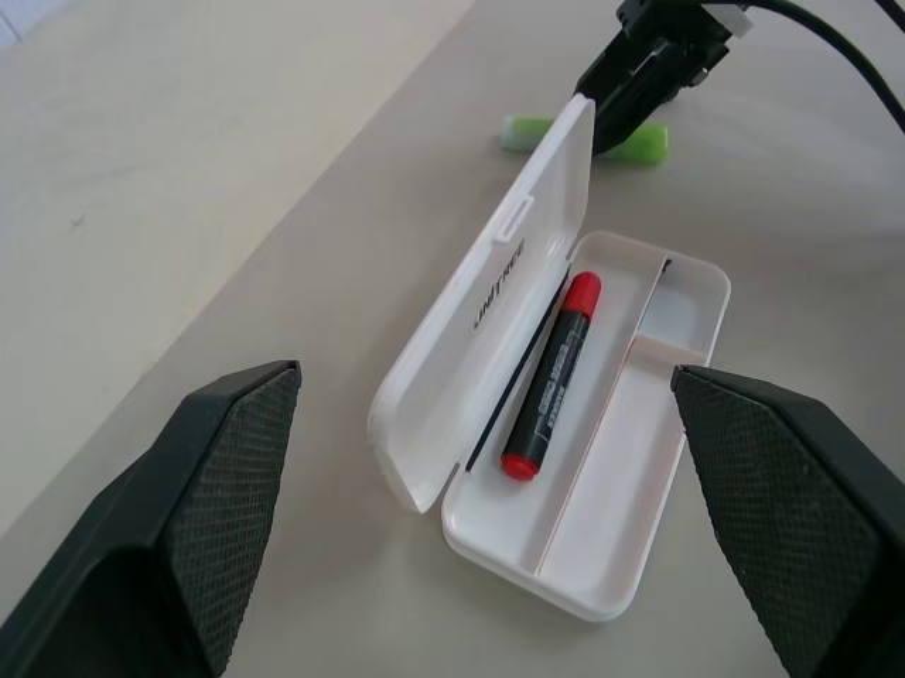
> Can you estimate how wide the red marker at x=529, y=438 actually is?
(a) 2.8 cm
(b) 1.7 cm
b
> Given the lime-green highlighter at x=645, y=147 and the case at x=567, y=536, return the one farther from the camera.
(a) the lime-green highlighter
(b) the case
a
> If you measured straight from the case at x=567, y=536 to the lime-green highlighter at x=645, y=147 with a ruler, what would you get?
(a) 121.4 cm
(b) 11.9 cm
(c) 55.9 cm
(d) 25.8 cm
d
